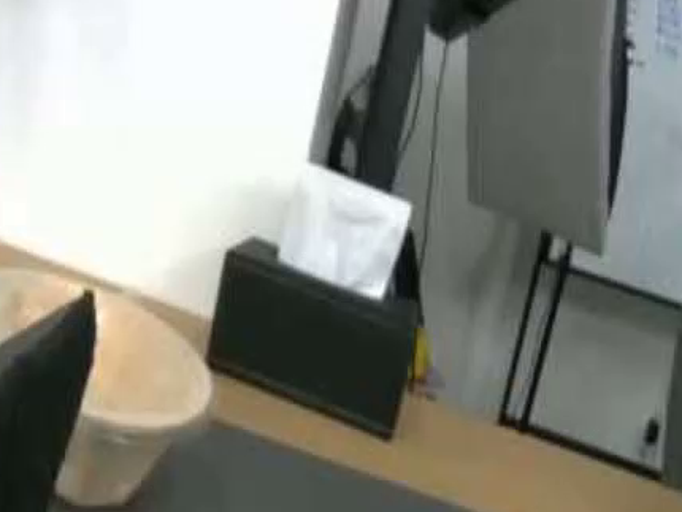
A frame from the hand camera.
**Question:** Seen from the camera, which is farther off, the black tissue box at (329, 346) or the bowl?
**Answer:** The black tissue box

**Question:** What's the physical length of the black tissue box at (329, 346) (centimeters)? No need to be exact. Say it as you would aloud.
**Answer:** Nineteen centimetres

